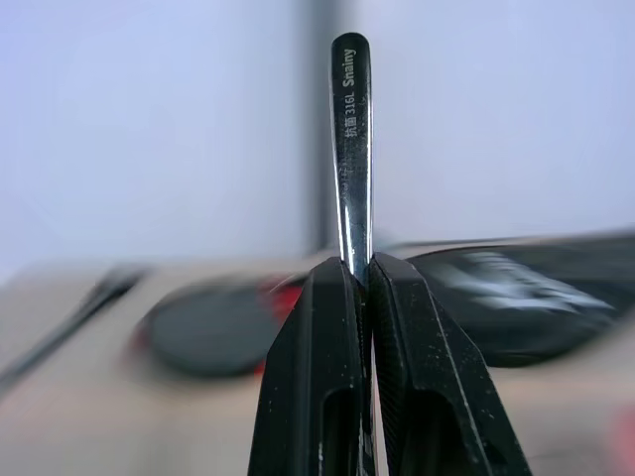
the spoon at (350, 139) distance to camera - 10 centimetres
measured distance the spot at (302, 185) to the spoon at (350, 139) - 72 centimetres
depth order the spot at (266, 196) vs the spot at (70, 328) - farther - The spot at (266, 196)
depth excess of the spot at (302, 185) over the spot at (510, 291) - 33 centimetres
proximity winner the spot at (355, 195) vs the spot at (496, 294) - The spot at (355, 195)
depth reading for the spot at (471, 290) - 49 centimetres
